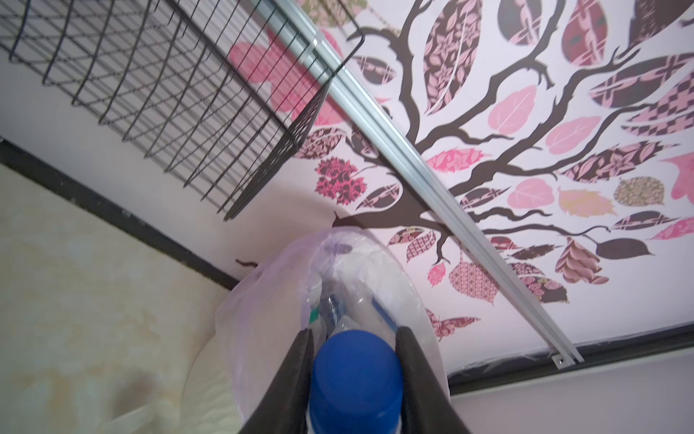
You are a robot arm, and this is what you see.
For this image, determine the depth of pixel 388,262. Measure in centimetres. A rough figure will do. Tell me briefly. Seen from the camera, pixel 388,262 lies at a depth of 39 cm.
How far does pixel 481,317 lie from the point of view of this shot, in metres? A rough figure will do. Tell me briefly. Along the camera's viewing axis, pixel 481,317 is 0.59 m out.
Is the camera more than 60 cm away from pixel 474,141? Nope.
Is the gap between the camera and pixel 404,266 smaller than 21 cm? Nope.
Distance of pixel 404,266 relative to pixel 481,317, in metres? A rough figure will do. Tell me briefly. The actual distance between pixel 481,317 and pixel 404,266 is close to 0.26 m.
